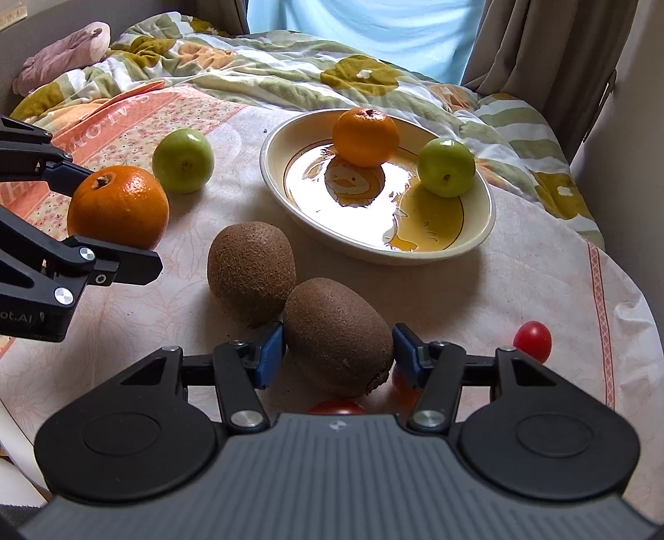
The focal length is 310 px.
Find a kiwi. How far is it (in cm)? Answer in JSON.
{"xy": [340, 342], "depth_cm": 12.2}
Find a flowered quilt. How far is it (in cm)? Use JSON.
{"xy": [273, 70], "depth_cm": 85.5}
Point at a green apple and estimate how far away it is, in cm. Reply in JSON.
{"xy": [183, 160], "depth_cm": 21.1}
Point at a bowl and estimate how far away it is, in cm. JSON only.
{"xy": [377, 214], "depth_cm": 24.7}
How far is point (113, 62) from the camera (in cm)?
69.9
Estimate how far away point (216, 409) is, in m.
0.140
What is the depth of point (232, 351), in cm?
9.3
